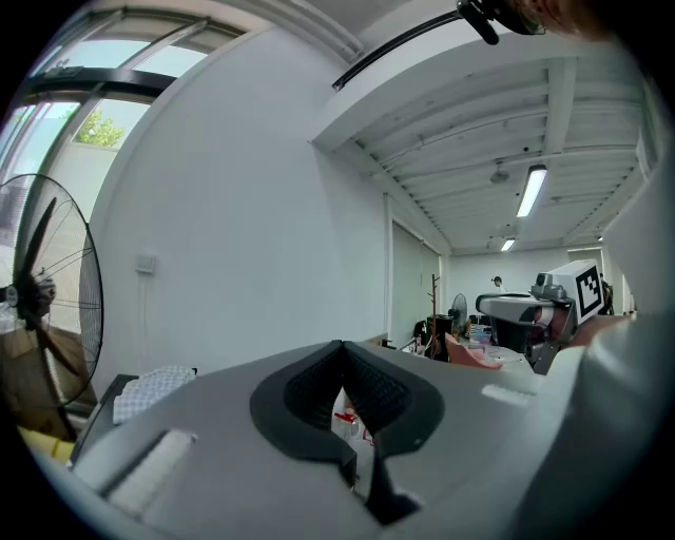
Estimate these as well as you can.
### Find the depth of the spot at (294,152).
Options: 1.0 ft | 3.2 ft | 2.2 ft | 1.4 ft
3.2 ft

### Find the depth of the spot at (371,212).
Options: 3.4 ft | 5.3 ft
5.3 ft

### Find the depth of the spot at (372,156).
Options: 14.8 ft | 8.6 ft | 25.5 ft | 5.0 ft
5.0 ft

